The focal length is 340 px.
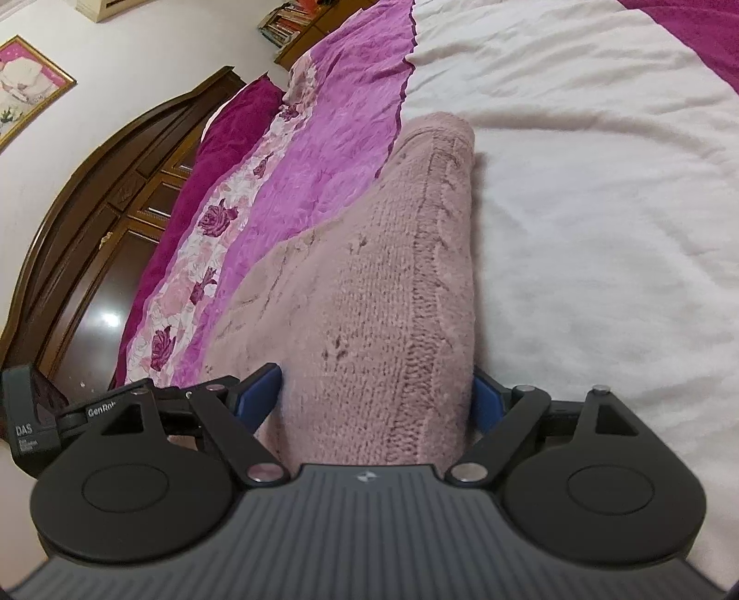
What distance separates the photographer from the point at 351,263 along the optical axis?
0.458 feet

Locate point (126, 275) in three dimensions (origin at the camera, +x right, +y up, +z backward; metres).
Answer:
(-0.844, 0.046, -0.988)

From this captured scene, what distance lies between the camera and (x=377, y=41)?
648 millimetres

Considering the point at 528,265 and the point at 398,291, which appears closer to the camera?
the point at 398,291

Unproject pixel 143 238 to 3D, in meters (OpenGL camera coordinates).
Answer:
(-0.832, 0.186, -1.071)

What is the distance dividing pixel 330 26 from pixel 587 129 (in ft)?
7.78

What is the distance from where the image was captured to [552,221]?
0.490 ft

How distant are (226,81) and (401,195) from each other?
6.888 feet

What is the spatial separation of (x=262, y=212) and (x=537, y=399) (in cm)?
60.4

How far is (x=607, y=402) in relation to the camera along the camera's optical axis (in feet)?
0.24

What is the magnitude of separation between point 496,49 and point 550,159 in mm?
213

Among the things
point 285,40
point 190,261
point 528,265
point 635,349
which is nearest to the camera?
point 635,349

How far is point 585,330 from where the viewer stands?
0.364 ft

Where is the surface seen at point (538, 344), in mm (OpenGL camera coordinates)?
(67, -22, -124)

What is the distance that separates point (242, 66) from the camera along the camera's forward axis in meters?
1.87

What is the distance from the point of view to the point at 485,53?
0.30 meters

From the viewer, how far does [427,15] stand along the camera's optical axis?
21.00 inches

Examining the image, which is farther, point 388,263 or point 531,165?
point 531,165

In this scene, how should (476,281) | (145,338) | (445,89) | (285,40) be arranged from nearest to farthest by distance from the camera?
1. (476,281)
2. (445,89)
3. (145,338)
4. (285,40)

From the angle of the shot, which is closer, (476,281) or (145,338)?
(476,281)

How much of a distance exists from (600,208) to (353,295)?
0.391ft

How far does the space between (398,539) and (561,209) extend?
6.32 inches

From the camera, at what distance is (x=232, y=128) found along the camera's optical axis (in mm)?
1067
